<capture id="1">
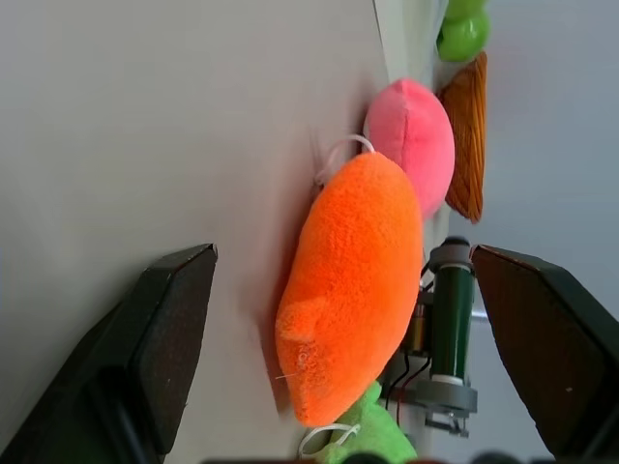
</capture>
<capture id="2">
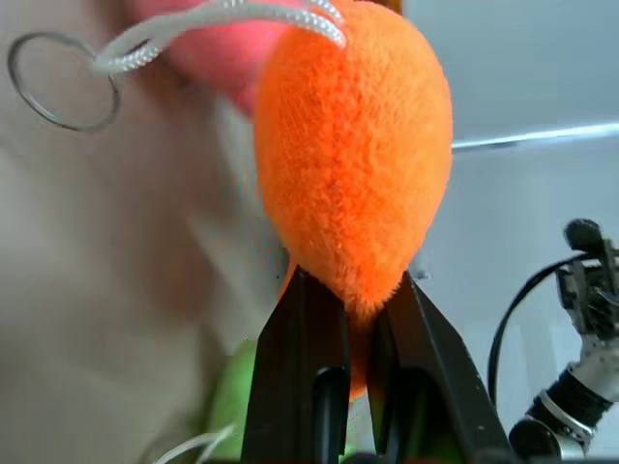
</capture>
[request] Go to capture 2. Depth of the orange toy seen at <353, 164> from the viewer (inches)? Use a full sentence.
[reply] The camera sees the orange toy seen at <353, 164> at a depth of 2.4 in.
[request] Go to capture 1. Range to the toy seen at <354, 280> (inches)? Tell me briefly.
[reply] The toy seen at <354, 280> sits 5.2 in from the camera.
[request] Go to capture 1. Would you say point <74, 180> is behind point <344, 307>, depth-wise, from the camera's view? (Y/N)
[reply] N
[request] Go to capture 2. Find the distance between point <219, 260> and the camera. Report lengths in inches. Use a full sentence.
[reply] The distance between the camera and point <219, 260> comes out to 6.2 in.
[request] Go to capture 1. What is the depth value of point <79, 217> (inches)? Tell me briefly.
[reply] The camera depth at point <79, 217> is 2.9 in.
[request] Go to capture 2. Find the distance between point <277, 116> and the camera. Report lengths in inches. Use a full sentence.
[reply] Seen from the camera, point <277, 116> lies at a depth of 2.5 in.
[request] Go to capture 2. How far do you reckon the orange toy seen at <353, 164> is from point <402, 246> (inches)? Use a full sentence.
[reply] From the orange toy seen at <353, 164> to point <402, 246> it is 0.7 in.
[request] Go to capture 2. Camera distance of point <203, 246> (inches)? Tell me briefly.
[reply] Measured from the camera, point <203, 246> is 5.8 in away.
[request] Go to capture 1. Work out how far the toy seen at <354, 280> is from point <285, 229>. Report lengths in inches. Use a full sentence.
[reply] The straight-line distance between the toy seen at <354, 280> and point <285, 229> is 1.4 in.
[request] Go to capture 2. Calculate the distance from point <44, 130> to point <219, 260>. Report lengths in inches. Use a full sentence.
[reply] Taking depth into account, point <44, 130> and point <219, 260> are 3.2 in apart.
